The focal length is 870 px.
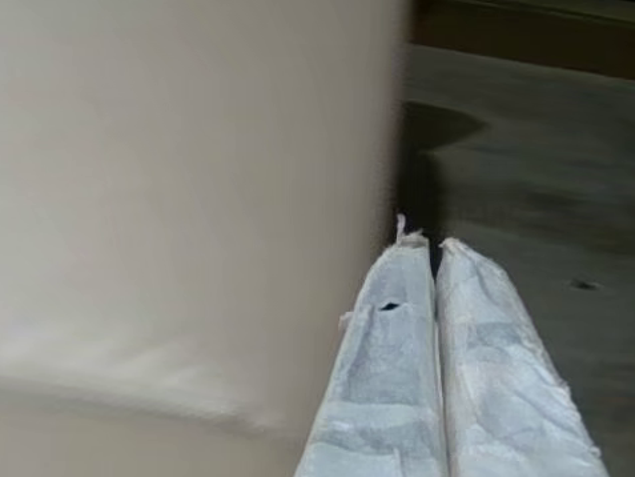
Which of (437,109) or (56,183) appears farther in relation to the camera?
(437,109)

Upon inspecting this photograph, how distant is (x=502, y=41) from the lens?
5.429 feet

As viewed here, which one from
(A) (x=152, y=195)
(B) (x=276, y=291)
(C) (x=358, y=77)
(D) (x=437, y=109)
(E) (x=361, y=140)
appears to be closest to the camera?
(B) (x=276, y=291)

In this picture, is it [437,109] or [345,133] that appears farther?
[437,109]

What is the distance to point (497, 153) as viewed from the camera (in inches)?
53.63

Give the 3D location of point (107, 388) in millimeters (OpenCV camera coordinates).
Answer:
(-98, 71, 402)

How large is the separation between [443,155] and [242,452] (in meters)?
1.020

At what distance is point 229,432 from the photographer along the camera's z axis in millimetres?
390

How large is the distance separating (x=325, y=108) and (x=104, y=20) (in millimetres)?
181

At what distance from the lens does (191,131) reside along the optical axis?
0.550 m

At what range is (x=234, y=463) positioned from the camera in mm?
377

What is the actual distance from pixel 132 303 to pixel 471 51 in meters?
1.290

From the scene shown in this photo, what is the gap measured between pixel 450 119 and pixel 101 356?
1091 mm

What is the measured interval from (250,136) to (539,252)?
2.382 feet

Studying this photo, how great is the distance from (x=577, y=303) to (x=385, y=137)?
61.7cm

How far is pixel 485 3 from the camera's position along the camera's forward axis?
1775mm

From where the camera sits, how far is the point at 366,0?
71.1 cm

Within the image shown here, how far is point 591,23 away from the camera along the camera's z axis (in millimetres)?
1744

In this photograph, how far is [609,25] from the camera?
5.705 ft

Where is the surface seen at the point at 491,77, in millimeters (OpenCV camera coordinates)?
(309, -280, 1544)

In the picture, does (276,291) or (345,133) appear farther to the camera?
(345,133)

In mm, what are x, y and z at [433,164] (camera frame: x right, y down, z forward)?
(177, -110, 1329)

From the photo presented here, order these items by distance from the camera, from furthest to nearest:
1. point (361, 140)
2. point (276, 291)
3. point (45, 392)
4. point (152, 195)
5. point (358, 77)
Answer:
1. point (358, 77)
2. point (361, 140)
3. point (152, 195)
4. point (276, 291)
5. point (45, 392)
